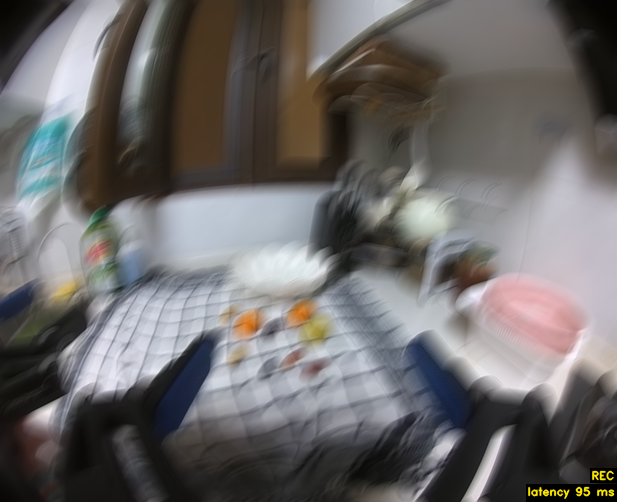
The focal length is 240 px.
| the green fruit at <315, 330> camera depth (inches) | 16.0 |
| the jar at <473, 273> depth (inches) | 19.2 |
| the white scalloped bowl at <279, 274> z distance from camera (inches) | 27.7 |
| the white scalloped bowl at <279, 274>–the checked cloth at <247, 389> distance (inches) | 16.6 |
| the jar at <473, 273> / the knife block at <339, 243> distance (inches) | 15.0 |
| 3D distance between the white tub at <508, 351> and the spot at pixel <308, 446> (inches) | 14.1 |
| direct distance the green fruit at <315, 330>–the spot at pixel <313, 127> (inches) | 29.2 |
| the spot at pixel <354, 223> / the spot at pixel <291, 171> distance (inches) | 12.8 |
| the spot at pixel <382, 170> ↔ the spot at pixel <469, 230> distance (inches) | 15.9 |
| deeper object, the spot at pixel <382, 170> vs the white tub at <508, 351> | spot at pixel <382, 170> |
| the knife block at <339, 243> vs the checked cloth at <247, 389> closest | checked cloth |
